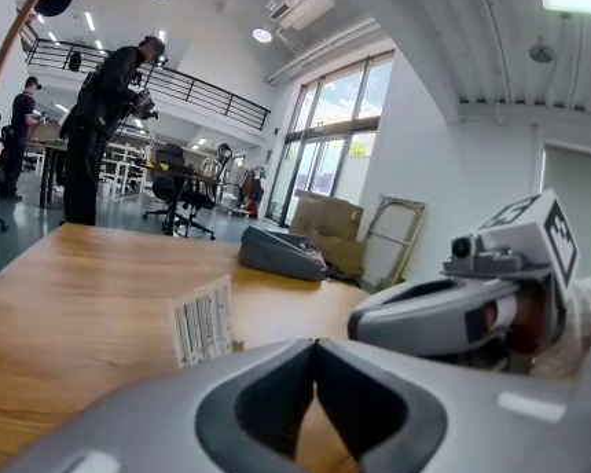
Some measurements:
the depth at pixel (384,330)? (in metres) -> 0.099m
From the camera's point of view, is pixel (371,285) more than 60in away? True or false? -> true
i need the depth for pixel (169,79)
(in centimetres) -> 437.7cm
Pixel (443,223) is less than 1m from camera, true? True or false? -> false
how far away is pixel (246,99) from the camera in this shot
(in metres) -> 5.513m
